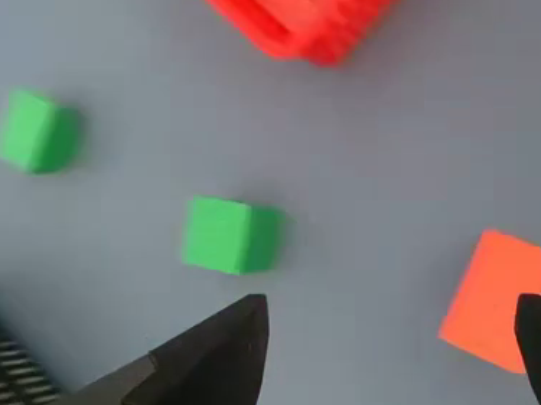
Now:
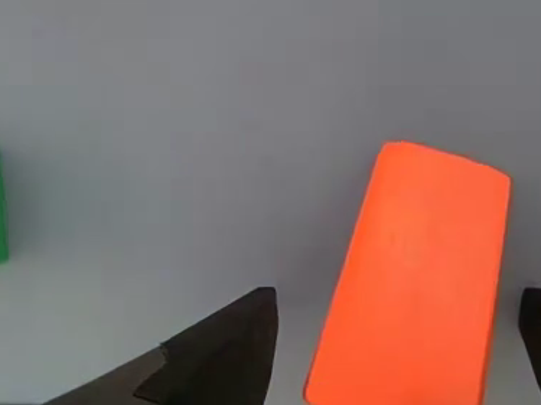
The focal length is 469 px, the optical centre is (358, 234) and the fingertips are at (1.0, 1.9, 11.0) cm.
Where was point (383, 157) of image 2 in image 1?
[481, 243]
